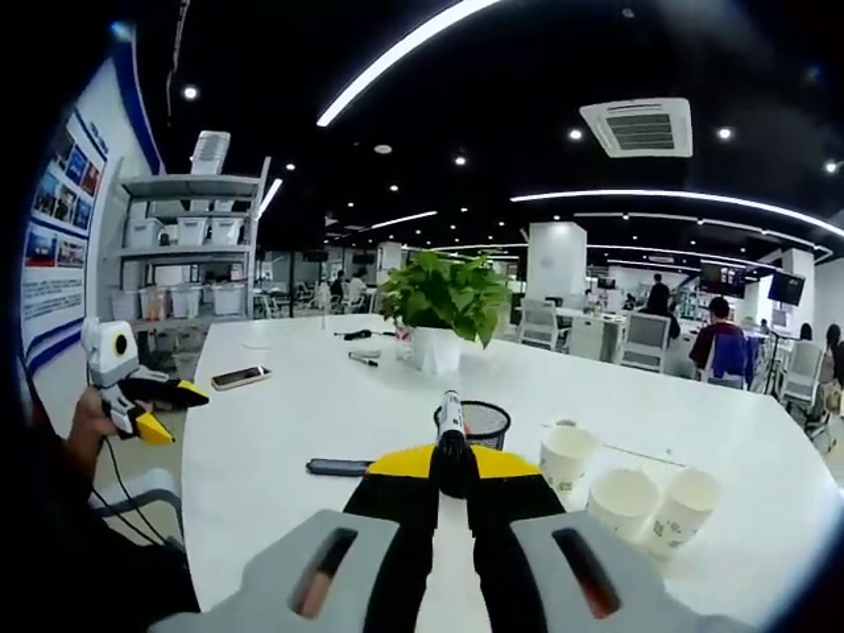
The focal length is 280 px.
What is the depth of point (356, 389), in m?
0.552
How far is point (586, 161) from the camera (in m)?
2.784
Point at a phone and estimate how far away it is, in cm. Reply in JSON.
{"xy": [227, 381], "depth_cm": 46.4}
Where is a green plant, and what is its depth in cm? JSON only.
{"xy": [435, 293], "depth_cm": 68.4}
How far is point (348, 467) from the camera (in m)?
0.287
